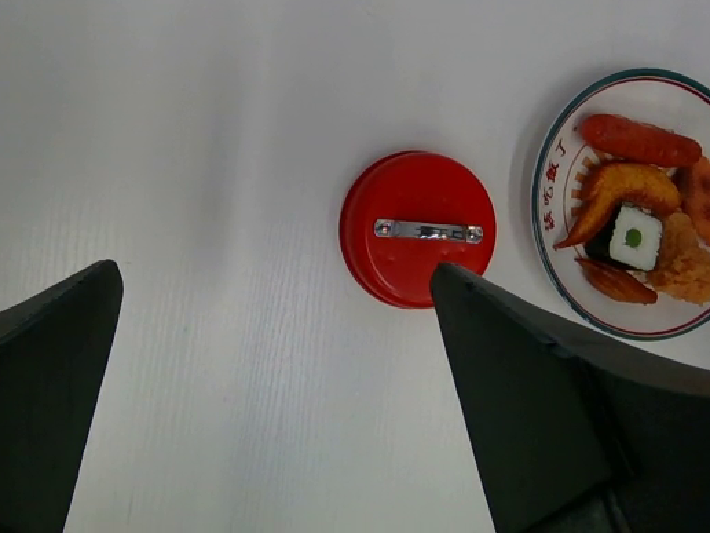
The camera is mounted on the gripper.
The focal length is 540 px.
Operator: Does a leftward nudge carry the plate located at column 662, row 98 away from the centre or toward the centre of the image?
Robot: toward the centre
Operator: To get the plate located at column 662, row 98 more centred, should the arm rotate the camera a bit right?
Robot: yes
